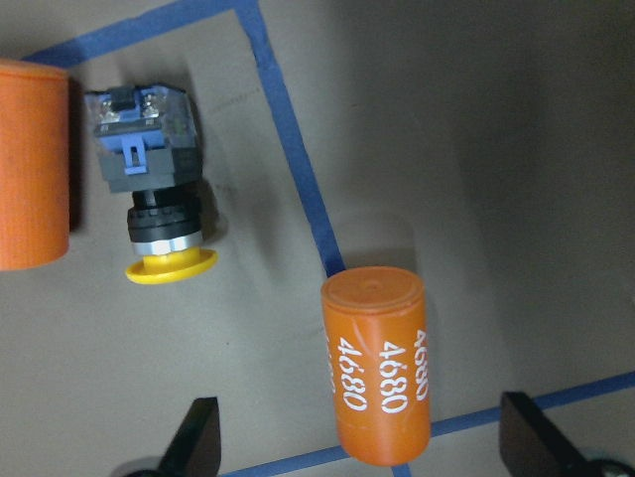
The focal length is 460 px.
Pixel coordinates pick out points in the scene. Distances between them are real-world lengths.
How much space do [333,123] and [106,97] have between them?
0.093 meters

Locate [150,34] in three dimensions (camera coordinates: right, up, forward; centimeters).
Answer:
(-7.3, 8.8, 19.7)

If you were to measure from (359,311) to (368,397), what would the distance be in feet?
0.126

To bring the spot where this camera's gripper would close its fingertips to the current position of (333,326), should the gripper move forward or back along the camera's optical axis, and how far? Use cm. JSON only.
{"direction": "forward", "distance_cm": 3.6}

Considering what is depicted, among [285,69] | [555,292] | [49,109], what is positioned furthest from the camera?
[555,292]

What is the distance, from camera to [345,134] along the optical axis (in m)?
0.209

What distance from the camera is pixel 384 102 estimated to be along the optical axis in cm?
20.4

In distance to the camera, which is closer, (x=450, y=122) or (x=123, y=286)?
(x=450, y=122)

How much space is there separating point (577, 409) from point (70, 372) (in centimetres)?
27.8

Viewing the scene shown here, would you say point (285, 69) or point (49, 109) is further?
point (285, 69)

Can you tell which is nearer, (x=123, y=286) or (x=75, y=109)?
(x=75, y=109)

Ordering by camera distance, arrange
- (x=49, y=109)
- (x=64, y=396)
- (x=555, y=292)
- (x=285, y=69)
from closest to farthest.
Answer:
(x=49, y=109) → (x=285, y=69) → (x=555, y=292) → (x=64, y=396)

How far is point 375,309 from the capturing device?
0.187 metres

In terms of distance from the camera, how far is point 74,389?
252 mm

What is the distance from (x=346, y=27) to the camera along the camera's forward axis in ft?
0.640

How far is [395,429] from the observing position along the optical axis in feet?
0.658

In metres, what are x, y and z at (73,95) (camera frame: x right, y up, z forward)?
(-0.110, 0.064, 0.205)

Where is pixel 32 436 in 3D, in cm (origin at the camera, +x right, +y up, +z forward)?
(-16.5, -11.2, 26.2)

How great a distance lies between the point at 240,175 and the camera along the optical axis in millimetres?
215

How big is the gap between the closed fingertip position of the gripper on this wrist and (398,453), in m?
0.063

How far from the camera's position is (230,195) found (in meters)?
0.218

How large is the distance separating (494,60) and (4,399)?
30.6 centimetres

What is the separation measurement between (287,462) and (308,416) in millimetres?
34

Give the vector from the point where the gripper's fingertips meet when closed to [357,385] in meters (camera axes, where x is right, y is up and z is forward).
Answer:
(0.003, -0.004, 0.035)

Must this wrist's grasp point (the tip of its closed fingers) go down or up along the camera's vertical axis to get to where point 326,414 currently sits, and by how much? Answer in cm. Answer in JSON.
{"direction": "down", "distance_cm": 4.0}

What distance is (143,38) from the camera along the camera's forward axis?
0.197 m

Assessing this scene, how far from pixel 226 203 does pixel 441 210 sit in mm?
102
